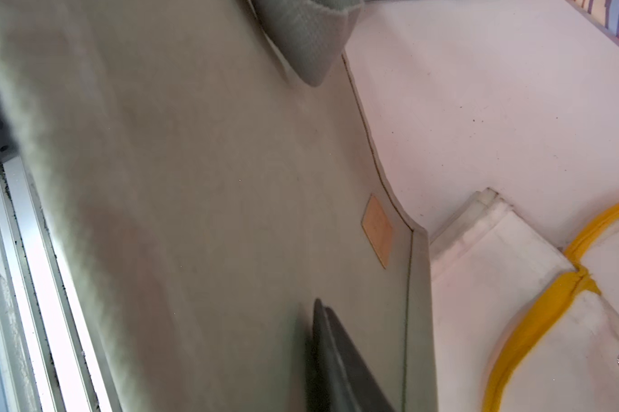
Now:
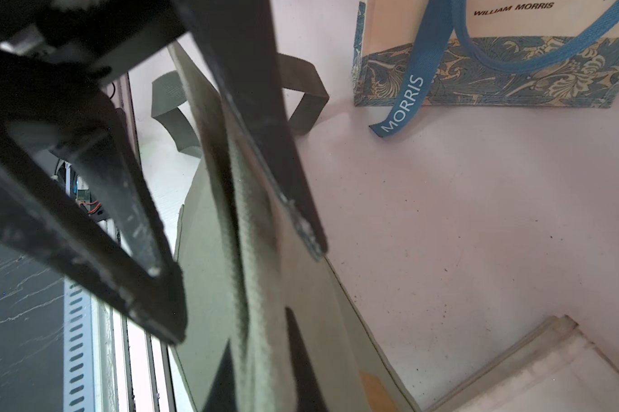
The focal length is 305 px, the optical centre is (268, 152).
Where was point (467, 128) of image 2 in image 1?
[396, 24]
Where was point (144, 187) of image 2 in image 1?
moved
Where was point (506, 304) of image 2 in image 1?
[437, 189]
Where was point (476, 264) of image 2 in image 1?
[410, 156]
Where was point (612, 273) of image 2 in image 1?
[523, 145]
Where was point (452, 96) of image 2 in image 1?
out of view
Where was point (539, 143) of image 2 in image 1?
[463, 33]
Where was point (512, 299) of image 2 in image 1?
[442, 183]
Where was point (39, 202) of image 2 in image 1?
moved
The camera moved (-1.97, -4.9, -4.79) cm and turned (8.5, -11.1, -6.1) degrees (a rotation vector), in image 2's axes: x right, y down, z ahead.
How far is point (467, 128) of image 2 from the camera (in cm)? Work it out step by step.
Same point in image 1: (396, 24)
Lens distortion: small, but non-square pixels can throw off triangulation
Estimated depth ≈ 45.1 cm
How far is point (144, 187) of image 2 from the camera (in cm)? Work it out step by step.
Same point in image 1: it moved, so can't triangulate
Estimated depth ≈ 10.1 cm
